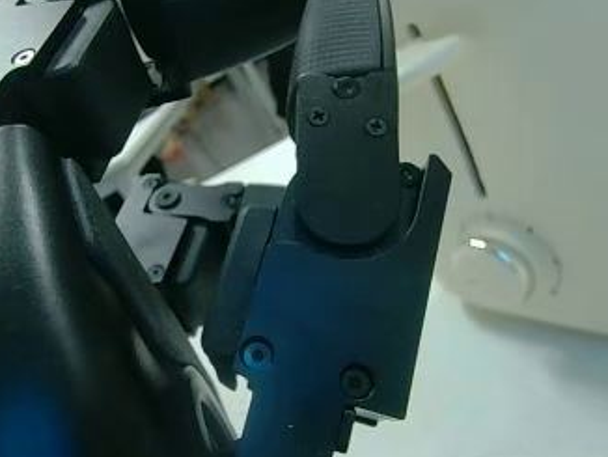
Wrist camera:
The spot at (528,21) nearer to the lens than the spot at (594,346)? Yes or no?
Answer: Yes
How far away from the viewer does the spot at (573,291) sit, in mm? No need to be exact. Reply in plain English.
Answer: 202 millimetres.
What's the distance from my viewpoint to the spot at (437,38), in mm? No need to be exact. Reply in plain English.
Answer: I'd say 172 millimetres.
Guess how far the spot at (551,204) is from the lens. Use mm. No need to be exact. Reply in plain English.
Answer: Close to 185 millimetres.
